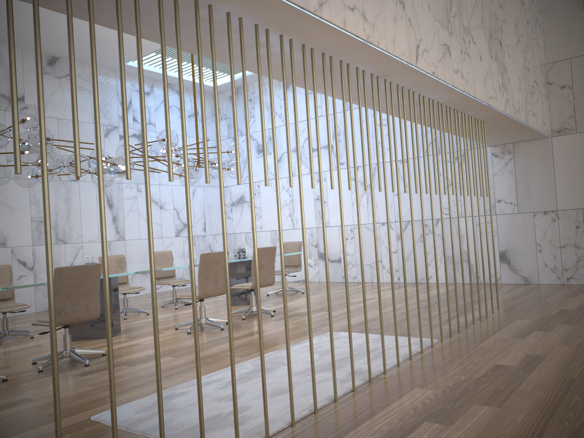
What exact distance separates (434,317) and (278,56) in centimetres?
400

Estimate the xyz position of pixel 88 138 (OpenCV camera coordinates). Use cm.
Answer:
(-425, -168, 1054)

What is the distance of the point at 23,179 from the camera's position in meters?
6.34

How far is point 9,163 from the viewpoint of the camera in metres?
9.27

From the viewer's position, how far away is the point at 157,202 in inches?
465

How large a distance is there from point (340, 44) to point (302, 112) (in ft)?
27.0

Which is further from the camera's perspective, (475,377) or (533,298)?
(533,298)

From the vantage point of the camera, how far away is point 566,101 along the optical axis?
332 inches

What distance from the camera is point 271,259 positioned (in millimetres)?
7409

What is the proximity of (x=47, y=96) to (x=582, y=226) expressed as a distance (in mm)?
10033

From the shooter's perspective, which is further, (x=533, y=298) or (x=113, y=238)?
(x=113, y=238)

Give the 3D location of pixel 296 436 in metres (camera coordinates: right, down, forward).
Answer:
(0.02, 1.26, 2.92)

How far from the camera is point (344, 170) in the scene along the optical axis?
11.1 metres

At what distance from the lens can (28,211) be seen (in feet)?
31.1

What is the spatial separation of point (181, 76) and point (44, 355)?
4387 millimetres

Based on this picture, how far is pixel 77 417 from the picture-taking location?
3.49 metres

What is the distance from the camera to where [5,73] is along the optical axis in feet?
30.6

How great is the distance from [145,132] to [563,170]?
8.06 metres

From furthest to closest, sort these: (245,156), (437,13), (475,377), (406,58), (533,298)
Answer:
1. (245,156)
2. (533,298)
3. (437,13)
4. (406,58)
5. (475,377)

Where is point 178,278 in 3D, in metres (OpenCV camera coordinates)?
(-2.72, 1.42, 12.17)

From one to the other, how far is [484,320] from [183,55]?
8.15 m

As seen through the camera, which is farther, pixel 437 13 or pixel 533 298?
pixel 533 298

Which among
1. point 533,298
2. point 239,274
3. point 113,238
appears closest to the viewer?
point 533,298
